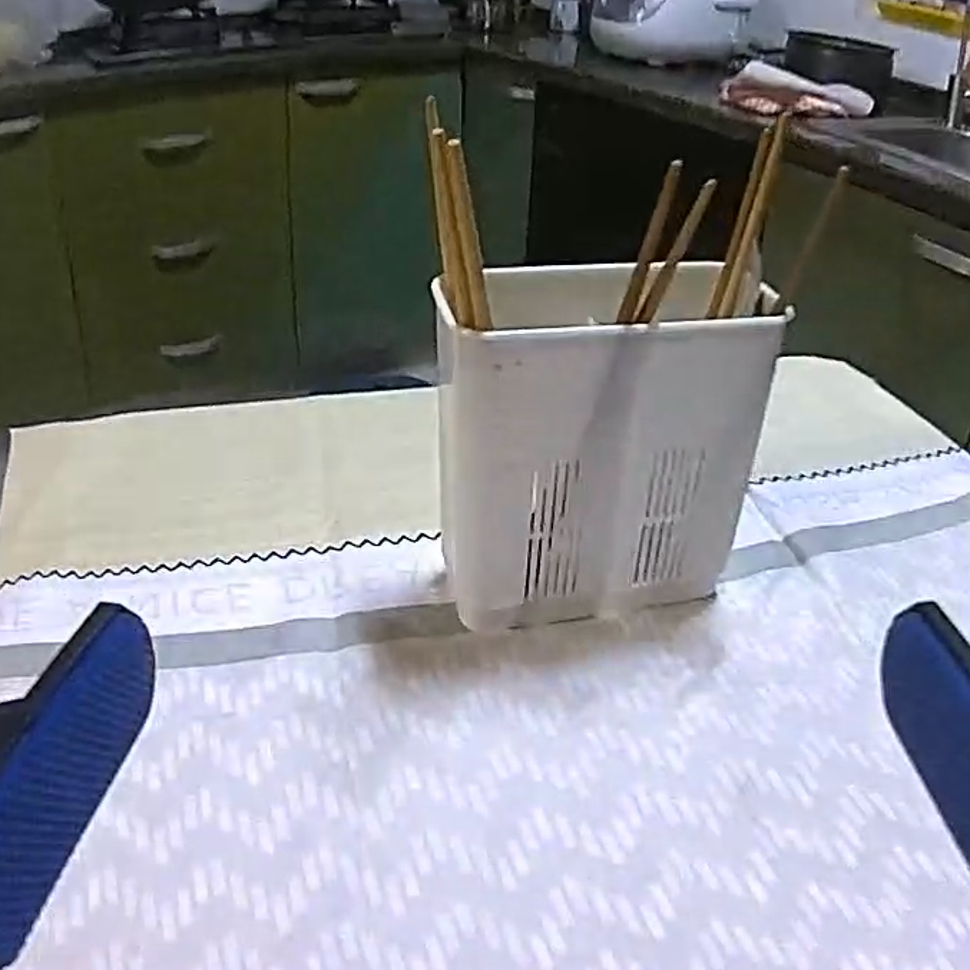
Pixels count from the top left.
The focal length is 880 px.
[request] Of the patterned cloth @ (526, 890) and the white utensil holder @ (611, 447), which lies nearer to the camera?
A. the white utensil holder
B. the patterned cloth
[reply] B. the patterned cloth
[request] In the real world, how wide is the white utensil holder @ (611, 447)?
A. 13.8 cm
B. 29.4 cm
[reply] A. 13.8 cm
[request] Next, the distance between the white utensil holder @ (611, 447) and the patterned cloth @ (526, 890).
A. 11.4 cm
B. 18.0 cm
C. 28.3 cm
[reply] B. 18.0 cm
